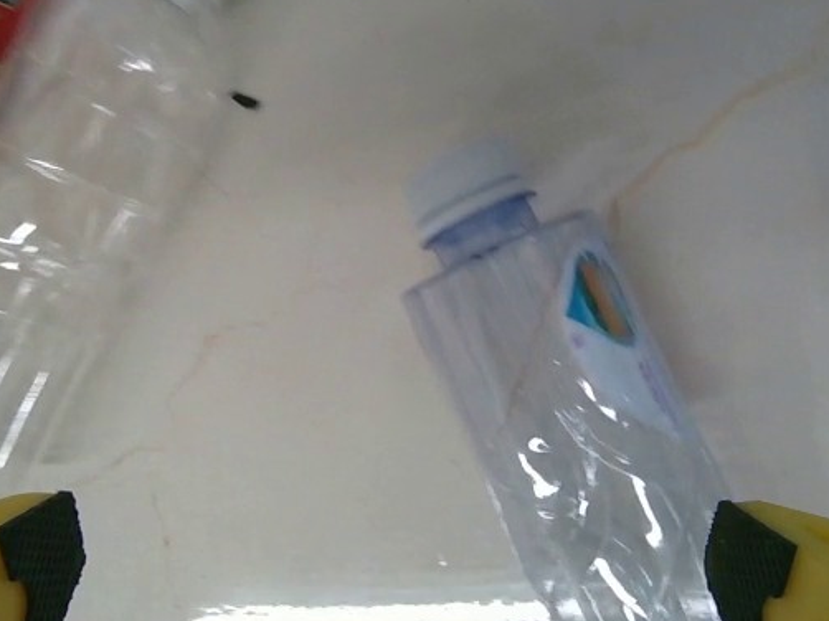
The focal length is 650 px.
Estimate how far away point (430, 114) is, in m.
0.204
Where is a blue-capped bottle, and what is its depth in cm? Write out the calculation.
Pixel: (606, 484)
Opposite edges: (486, 471), (675, 386)
Apparent size = √((675 - 486)² + (471 - 386)²) = 207 px
True size ≈ 6.2 cm
Distance from the camera = focal length × true size / apparent size = 650 × 6.2 / 207 = 19.5 cm
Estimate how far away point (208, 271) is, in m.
0.225
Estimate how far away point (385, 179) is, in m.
0.208
